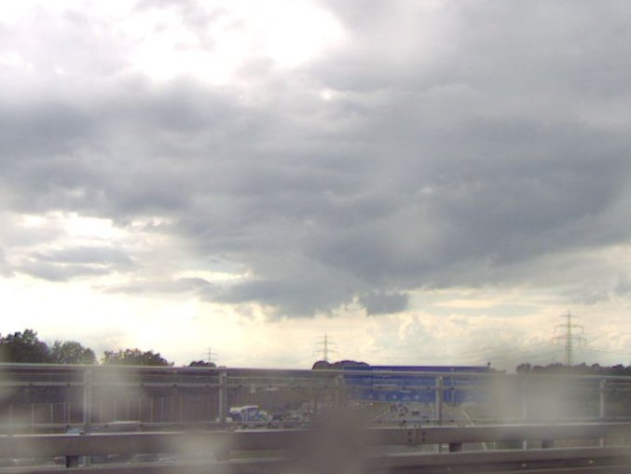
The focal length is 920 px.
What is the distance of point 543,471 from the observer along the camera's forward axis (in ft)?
31.6

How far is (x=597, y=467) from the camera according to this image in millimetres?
9808

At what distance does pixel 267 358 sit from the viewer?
11460 millimetres

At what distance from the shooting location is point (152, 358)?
1064cm

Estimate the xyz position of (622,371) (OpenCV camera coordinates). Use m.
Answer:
(5.01, 2.17, 15.80)

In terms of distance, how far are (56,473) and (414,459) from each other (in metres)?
3.52

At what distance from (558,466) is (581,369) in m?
6.20

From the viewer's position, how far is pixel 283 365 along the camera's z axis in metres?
11.8

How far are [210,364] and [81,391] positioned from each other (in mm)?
1686

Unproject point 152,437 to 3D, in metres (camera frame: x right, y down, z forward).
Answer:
(-1.28, 1.50, 7.02)

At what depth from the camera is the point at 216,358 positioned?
1118cm

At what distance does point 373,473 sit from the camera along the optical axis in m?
7.96

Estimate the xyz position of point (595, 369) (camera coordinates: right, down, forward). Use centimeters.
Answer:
(453, 213, 1561)

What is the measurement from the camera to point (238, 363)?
11414 millimetres

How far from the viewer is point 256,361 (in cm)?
1156
